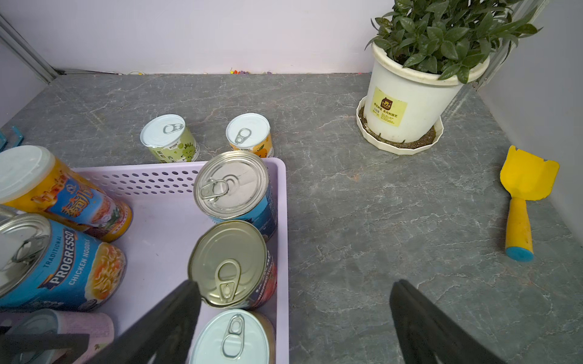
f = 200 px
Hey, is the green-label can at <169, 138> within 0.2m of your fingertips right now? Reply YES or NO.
NO.
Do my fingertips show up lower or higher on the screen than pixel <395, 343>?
The fingertips are higher in the shot.
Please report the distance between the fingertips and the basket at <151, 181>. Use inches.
Around 12.2in to the basket at <151, 181>.
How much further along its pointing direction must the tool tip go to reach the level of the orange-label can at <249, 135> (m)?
Around 0.274m forward.
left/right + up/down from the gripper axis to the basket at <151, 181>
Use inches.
Go 8.6in left and 2.2in down.
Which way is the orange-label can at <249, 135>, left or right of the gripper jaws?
left
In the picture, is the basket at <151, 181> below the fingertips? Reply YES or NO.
NO.
